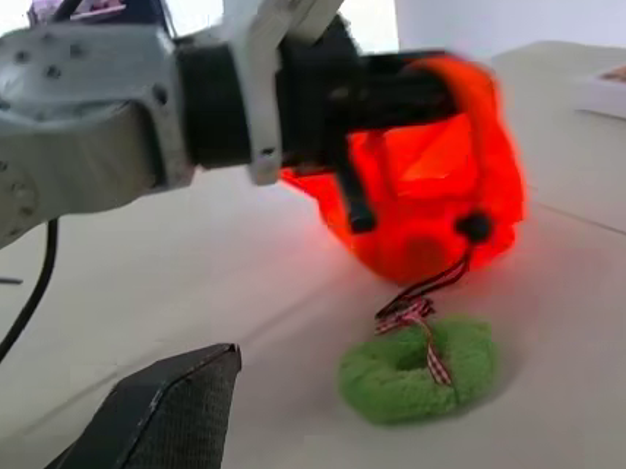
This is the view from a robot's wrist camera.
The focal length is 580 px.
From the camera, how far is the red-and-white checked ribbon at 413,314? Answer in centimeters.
That's 28.3 centimeters.
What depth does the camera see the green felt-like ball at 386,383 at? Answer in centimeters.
Approximately 24.9 centimeters.
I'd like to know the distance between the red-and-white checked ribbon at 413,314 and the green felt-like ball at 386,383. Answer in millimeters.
The distance is about 47 millimeters.
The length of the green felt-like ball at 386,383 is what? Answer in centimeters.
My estimate is 7.0 centimeters.
